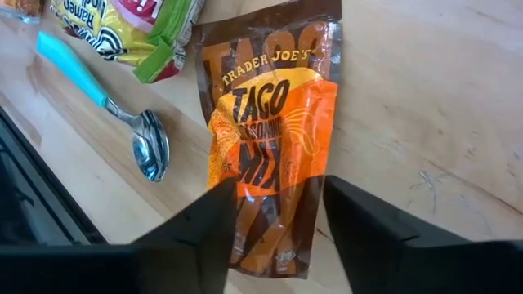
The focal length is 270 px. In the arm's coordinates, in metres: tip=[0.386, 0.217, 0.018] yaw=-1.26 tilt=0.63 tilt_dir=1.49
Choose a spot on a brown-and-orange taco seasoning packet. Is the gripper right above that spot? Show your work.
Brown-and-orange taco seasoning packet: pixel (270, 140)
Spot straight below the gripper: (286, 191)
Offset right in the image ≈ -0.006 m
Offset up in the image ≈ 0.022 m
Image right, in the arm's axes = (cos(yaw), sin(yaw)) = (cos(-1.26), sin(-1.26)) = (0.306, -0.952)
Image up, in the arm's axes = (-sin(yaw), cos(yaw)) = (0.952, 0.306)
Move = offset right × image right + offset up × image up = -0.006 × (0.306, -0.952) + 0.022 × (0.952, 0.306) = (0.019, 0.012) m
Target = tip + move = (0.386, 0.217) + (0.019, 0.012) = (0.405, 0.229) m
Distance to move = √(0.019² + 0.012²) = 0.022 m
Lined up (within 0.02 m)? 0.022 ≥ 0.02, so no
